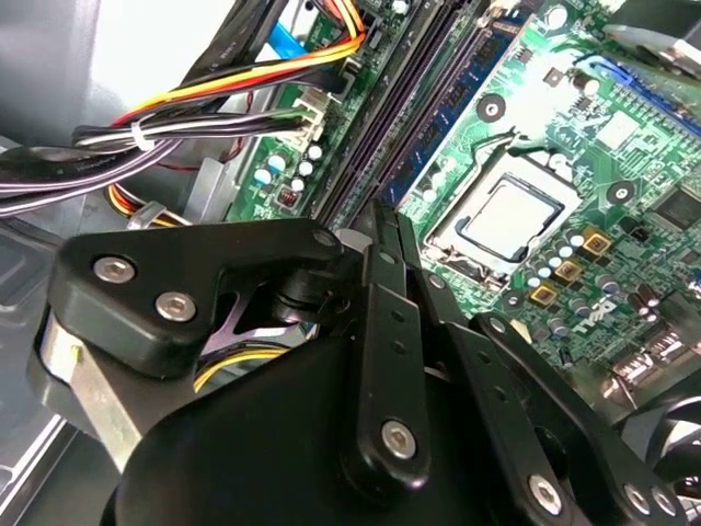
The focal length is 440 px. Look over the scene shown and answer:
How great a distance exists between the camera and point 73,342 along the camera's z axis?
2.91 inches

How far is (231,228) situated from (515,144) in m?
0.14

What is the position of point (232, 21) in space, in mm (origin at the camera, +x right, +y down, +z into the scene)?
(-33, -68, 123)

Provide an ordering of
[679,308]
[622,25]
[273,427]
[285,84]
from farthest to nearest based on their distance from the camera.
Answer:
[679,308] > [285,84] > [622,25] > [273,427]

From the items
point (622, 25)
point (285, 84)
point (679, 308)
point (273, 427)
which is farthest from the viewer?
point (679, 308)

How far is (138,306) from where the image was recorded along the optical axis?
71 millimetres

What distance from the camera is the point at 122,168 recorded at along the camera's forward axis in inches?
5.93

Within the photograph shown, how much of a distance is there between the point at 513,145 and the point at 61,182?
175mm

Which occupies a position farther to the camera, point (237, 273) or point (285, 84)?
point (285, 84)

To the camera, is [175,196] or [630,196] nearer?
[630,196]

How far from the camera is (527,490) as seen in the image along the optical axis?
65mm

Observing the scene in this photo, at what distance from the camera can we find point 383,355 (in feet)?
0.27

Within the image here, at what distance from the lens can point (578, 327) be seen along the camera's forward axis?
0.25m

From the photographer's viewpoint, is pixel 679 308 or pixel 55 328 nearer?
pixel 55 328

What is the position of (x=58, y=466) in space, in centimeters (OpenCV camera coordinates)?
(-13.4, 9.6, 19.8)

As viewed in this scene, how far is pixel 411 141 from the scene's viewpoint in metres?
0.19

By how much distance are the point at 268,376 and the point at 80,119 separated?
0.683 ft

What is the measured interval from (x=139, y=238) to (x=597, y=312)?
24.0 centimetres

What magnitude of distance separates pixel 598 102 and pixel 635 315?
0.415 feet

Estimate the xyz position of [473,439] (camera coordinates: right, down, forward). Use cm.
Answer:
(2.3, 3.3, 7.8)

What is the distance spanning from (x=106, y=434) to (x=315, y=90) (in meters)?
0.14

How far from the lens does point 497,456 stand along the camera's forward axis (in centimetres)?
7.1

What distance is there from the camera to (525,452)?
0.242ft
